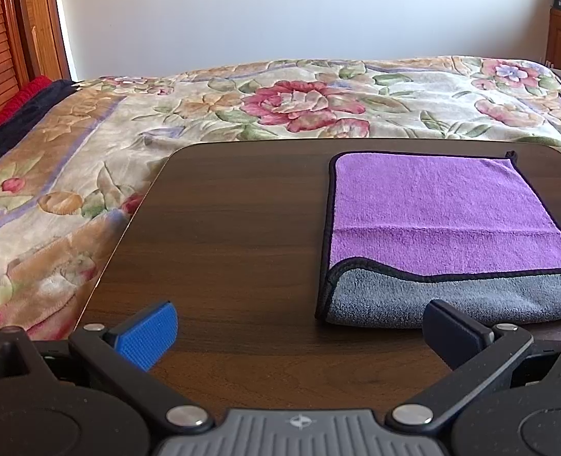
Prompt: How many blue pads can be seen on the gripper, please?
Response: Two blue pads

Prompt: What is the distance between the camera and the floral cover at (16, 218)? A rough figure will do.
Response: 45cm

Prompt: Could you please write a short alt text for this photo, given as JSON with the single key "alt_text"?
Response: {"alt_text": "A robot gripper in front of a dark wooden surface with a folded cloth on it, and floral fabric behind."}

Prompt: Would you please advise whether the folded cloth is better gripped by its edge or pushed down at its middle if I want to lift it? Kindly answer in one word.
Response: Edge

